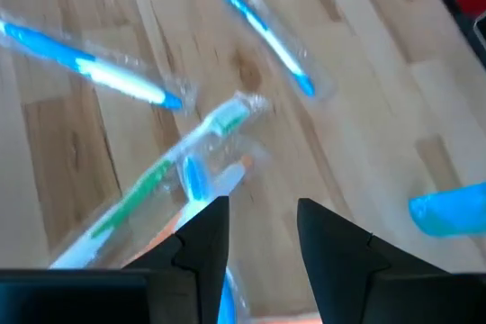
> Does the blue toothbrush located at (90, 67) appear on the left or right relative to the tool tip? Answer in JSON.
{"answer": "left"}
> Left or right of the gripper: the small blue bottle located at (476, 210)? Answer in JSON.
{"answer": "right"}
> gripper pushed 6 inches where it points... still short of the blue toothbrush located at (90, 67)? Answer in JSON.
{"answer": false}
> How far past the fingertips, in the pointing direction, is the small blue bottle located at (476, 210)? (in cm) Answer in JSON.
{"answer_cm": 5.9}
